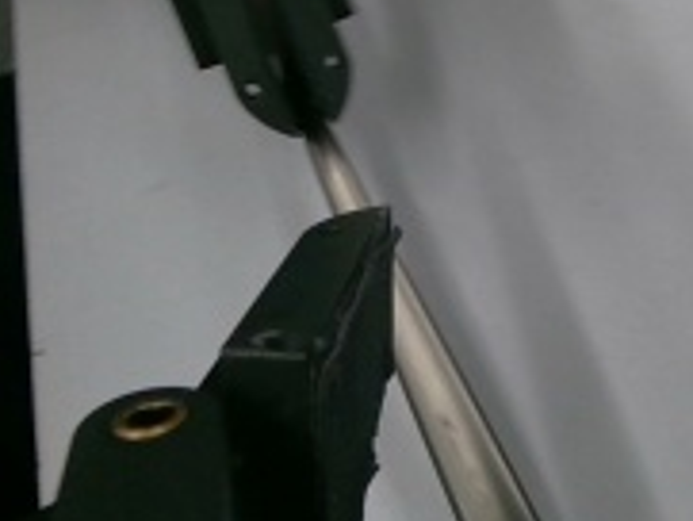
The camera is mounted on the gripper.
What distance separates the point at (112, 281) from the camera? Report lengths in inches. 8.2 inches
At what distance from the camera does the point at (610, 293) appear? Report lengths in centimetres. 18.0 centimetres
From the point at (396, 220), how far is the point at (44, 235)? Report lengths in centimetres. 8.5 centimetres
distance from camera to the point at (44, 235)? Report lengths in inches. 8.5 inches
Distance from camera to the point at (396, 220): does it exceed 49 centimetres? no
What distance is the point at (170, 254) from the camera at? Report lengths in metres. 0.208 metres
